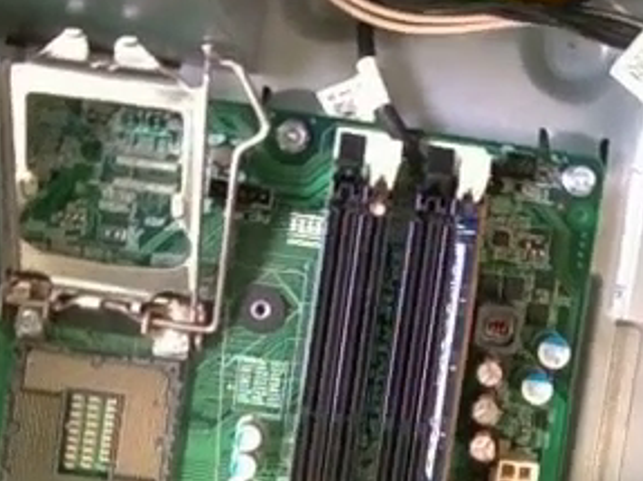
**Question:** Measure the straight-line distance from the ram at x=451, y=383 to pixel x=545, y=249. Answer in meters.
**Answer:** Best guess: 0.046 m.

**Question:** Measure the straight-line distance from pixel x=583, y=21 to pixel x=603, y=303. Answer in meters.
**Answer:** Best guess: 0.072 m.

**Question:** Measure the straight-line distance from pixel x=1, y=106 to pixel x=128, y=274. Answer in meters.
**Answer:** Best guess: 0.047 m.

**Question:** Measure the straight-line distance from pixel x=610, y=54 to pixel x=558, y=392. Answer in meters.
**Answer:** Best guess: 0.089 m.

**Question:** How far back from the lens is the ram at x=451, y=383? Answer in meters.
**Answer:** It's about 0.197 m away.

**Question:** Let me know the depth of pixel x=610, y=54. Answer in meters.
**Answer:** I'd estimate 0.227 m.

